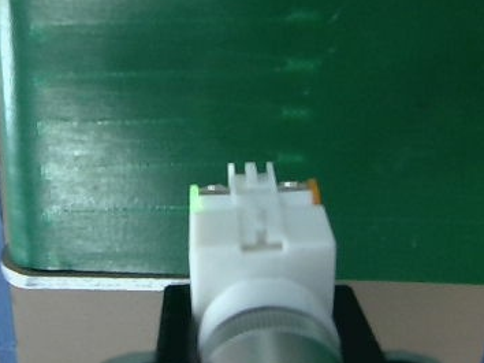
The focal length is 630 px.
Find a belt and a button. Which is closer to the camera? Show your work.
Belt: pixel (342, 13), depth ~ 17.7 cm
Button: pixel (261, 300), depth ~ 12.4 cm
Comparison: 12.4 < 17.7
Answer: button
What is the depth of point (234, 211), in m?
0.138
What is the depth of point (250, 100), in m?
0.187
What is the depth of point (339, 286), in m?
0.155
